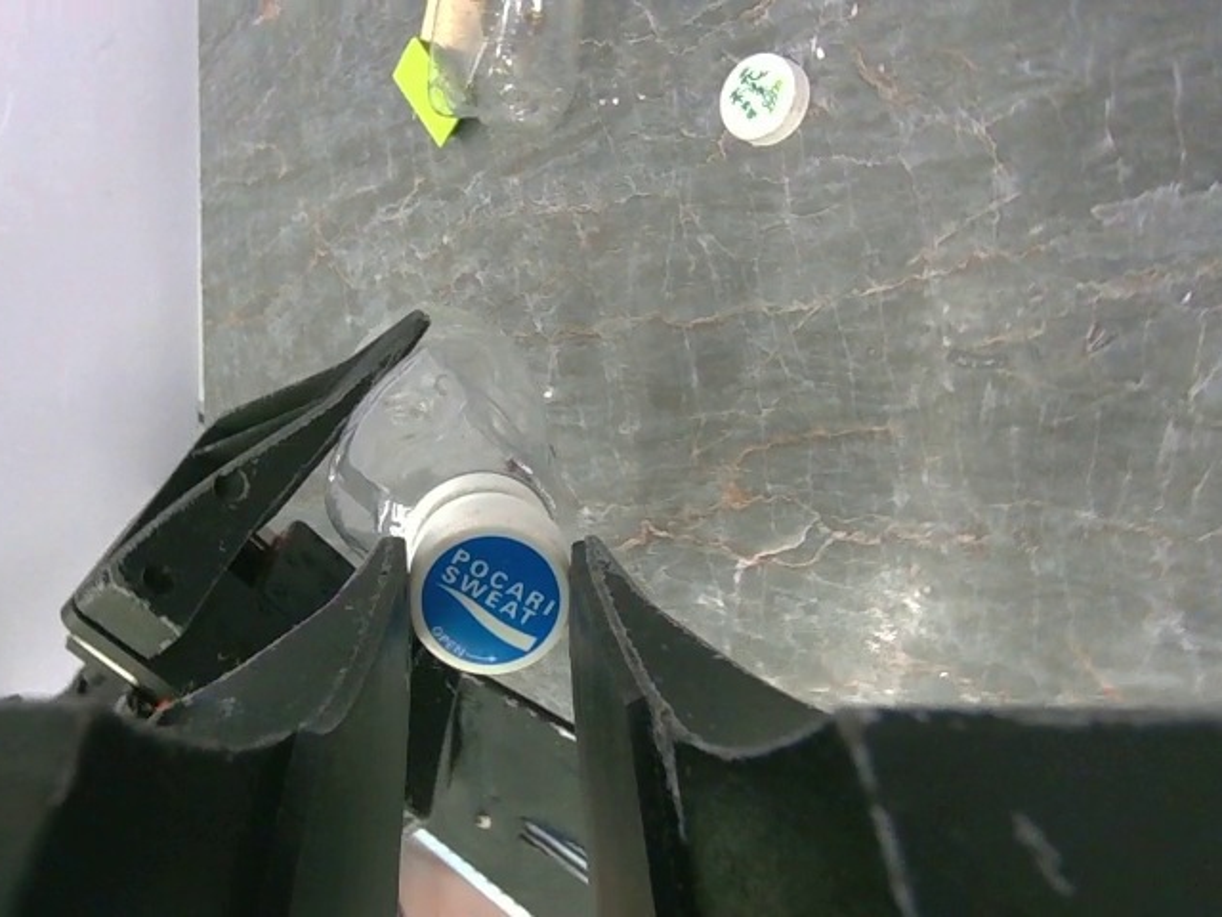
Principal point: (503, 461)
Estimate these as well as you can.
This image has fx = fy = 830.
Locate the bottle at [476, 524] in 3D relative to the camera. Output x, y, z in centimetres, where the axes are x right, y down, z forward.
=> -0.5, 1.1, 13.8
